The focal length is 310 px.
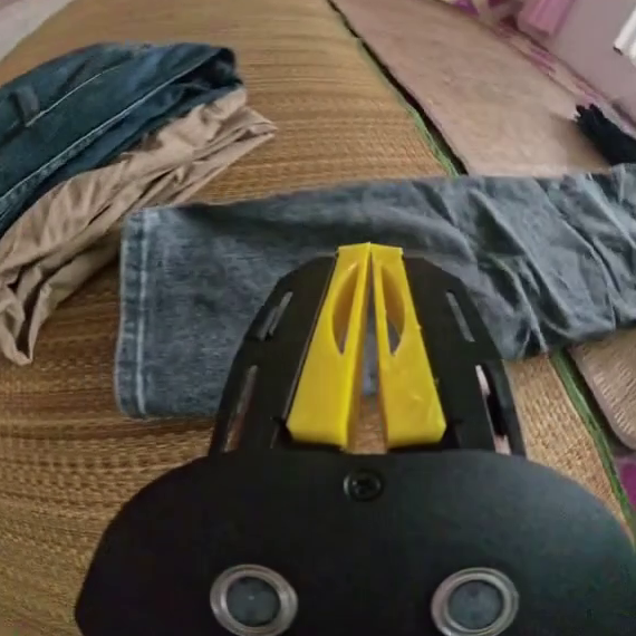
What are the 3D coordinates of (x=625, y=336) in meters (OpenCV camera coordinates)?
(0.481, 0.062, 0.354)

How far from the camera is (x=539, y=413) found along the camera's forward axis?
0.956 feet

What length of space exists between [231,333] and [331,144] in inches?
12.02

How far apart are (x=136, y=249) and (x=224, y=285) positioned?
0.091m

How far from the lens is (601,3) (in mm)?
698

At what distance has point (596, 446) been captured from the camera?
28.1 centimetres

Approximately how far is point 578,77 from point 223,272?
7.368 feet

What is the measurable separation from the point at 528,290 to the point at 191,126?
1.513ft

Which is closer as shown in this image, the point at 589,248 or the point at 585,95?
the point at 589,248

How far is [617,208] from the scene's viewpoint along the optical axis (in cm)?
45.3

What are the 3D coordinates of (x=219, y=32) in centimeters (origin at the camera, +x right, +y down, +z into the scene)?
(-27.4, -64.7, 53.3)

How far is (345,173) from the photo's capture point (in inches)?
15.15

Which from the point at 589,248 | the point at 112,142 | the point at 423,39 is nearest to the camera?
the point at 112,142

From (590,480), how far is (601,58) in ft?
7.600

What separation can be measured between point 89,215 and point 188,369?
17.1 centimetres

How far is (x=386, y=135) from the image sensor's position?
0.435 m

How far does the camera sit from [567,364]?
1.060ft

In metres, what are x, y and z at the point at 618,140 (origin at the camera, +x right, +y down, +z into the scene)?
(0.852, -0.463, 0.522)

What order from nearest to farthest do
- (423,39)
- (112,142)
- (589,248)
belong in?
(112,142) → (589,248) → (423,39)

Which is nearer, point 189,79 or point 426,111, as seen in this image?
point 189,79

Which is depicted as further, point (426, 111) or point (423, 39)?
point (423, 39)

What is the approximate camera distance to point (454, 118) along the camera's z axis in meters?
0.506

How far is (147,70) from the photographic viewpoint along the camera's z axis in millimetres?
268
